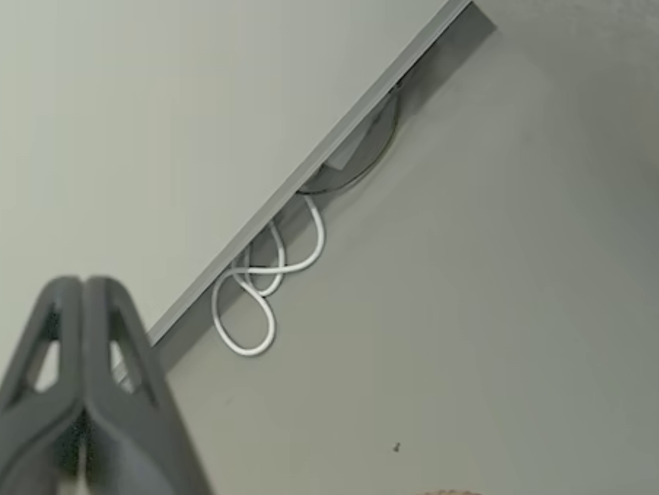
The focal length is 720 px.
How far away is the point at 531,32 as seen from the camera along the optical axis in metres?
0.397

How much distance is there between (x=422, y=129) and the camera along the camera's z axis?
84.4 centimetres

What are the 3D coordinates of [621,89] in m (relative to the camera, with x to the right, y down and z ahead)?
(0.112, -0.063, 0.334)

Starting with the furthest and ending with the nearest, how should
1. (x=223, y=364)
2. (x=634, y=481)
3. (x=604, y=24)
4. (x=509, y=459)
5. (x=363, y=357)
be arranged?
(x=223, y=364) → (x=363, y=357) → (x=509, y=459) → (x=634, y=481) → (x=604, y=24)

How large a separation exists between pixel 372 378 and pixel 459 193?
0.655 ft

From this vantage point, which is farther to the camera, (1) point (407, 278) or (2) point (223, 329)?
(2) point (223, 329)

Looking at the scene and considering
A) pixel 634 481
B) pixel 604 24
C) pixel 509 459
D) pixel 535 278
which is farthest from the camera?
pixel 535 278

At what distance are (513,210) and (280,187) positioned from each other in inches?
9.77

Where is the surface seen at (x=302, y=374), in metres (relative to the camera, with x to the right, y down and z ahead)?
(-0.029, 0.137, 0.799)

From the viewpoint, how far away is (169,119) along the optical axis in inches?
29.28

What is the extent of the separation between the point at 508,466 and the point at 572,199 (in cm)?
22.9

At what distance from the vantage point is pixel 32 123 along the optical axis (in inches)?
27.15

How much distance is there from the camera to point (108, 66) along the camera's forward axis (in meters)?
0.688

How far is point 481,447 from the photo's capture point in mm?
629

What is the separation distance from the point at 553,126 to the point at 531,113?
0.032 meters

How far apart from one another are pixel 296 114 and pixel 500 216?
0.228 metres

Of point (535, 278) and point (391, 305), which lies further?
point (391, 305)

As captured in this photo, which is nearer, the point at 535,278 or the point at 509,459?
the point at 509,459

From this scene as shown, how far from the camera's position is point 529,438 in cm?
60.6

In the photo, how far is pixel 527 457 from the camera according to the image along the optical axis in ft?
1.968

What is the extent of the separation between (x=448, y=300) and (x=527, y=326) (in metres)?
0.084

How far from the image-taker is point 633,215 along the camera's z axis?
0.639 meters

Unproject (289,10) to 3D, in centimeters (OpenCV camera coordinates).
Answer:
(-3.9, -23.2, 72.8)
